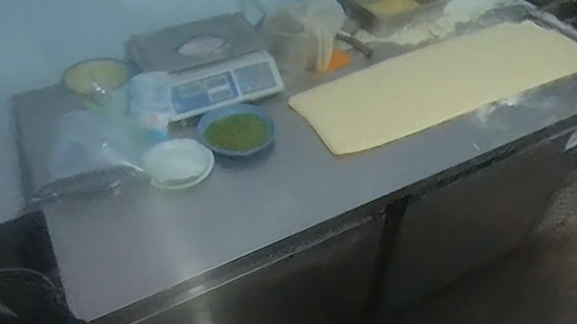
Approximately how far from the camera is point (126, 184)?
1142 millimetres

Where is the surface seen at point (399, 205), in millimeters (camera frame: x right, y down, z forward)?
(271, 107, 1219)

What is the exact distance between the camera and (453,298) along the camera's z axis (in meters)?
2.02

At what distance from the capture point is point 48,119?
3.752ft

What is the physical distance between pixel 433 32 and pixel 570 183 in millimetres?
704

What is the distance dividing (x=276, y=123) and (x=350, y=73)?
0.31 m

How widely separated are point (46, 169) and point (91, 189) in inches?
4.03

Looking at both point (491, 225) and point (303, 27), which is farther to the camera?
point (491, 225)

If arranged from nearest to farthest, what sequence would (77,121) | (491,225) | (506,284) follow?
(77,121)
(491,225)
(506,284)

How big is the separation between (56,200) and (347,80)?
2.746 feet

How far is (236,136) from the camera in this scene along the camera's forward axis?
1.26 m

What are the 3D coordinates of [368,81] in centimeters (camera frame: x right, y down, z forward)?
(23.8, -23.8, 147.9)

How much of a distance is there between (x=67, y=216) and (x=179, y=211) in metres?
0.25

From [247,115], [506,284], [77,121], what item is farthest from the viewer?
[506,284]

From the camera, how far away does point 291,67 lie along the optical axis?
1.45 m

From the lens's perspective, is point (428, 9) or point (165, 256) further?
point (428, 9)

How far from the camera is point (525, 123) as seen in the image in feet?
4.56

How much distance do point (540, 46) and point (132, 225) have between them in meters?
1.31

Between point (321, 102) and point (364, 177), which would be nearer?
point (364, 177)

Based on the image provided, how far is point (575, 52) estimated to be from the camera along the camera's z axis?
1559mm

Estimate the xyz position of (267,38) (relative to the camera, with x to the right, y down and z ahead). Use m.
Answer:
(-0.058, -0.351, 1.419)

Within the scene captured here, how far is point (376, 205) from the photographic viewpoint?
3.828 feet

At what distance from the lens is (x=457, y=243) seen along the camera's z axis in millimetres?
1630
